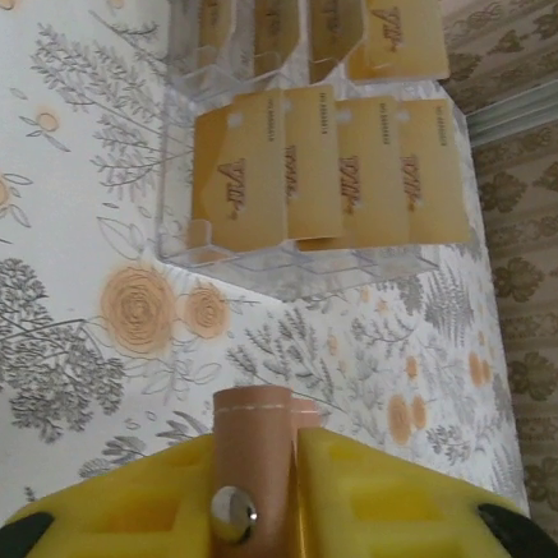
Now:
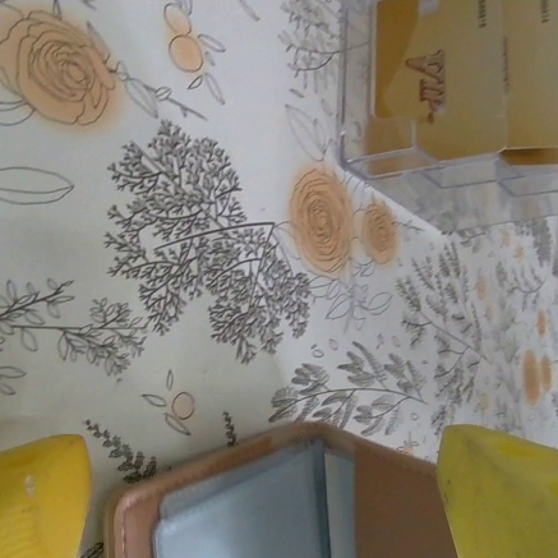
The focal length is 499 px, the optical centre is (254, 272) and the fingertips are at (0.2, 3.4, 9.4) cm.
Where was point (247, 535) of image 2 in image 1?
out of view
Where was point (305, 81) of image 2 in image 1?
[121, 193]
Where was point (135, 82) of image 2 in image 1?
out of view
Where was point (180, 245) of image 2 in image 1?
out of view
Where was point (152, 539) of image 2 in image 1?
out of view
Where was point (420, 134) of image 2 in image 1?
[217, 233]
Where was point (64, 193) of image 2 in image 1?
out of view
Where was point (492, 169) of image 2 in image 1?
[286, 256]
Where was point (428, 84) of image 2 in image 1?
[233, 187]
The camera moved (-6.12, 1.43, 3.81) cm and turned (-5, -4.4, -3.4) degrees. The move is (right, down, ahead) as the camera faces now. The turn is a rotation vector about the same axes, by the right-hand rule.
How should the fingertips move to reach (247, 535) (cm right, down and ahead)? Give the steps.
In image 1: out of view, so can't triangulate
Depth by eye ≈ 13.6 cm
Right of the camera = (x − centre x) × depth ÷ focal length = (247 − 254) × 13.6 ÷ 499 = -0.2 cm
Down from the camera = (y − centre y) × depth ÷ focal length = (535 − 272) × 13.6 ÷ 499 = 7.2 cm
Offset = (right, down, depth) − fingertips = (-0.2, 7.2, 13.6) − (0.2, 3.4, 9.4) = (-0.4, 3.8, 4.2) cm
If I closed now, would that point be between the fingertips? no
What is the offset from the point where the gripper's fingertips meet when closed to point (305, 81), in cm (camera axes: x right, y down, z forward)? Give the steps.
In image 1: (121, 193)
Lens distortion: small
Without the rotation = (121, 193) rotated by (5, 4.4, 3.4) degrees = (165, 143)
Disparity in x = 165 − 305 = -140 px
Pixels from centre = 165 − 254 = -89 px
Depth = (focal length × move right − pixels from centre × move ahead) ÷ disparity = (499 × (-6.12) − (-89) × 3.81) ÷ (-140) = (-3053.88 − (-339.09)) ÷ (-140) = -2714.79 ÷ (-140) = 19.4 cm
Right of the camera = (x − centre x) × depth ÷ focal length = (305 − 254) × 19.4 ÷ 499 = 2.0 cm
Down from the camera = (y − centre y) × depth ÷ focal length = (81 − 272) × 19.4 ÷ 499 = -7.4 cm
Offset = (right, down, depth) − fingertips = (2.0, -7.4, 19.4) − (0.2, 3.4, 9.4) = (1.8, -10.8, 10.0) cm
If I closed now, would that point be between the fingertips? no
